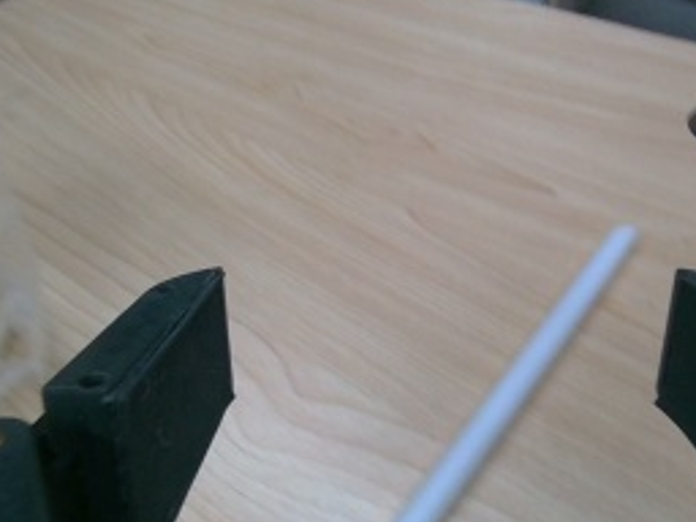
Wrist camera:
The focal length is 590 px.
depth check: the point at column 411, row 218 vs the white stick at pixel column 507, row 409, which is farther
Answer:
the point at column 411, row 218
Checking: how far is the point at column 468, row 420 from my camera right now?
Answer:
21.8 centimetres
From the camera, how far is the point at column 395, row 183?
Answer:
31.0 centimetres
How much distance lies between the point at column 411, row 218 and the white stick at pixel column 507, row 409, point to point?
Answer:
11.1 centimetres
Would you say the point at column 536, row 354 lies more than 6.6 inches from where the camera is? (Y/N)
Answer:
Y
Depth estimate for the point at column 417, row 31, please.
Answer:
41.7 centimetres
